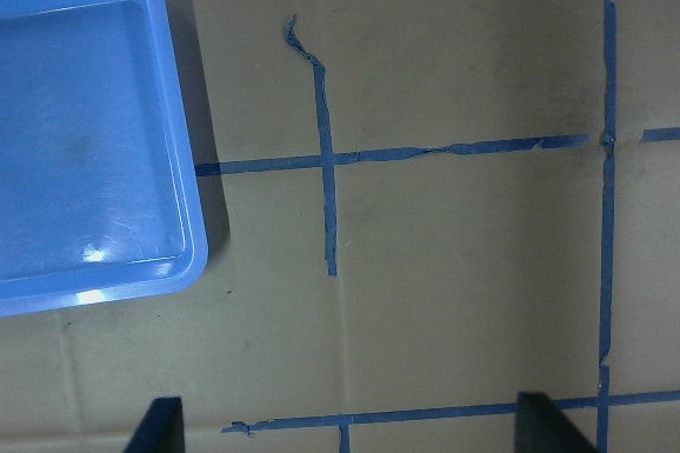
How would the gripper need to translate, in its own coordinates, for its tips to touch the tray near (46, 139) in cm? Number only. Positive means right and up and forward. -23.3, +8.3, +31.3
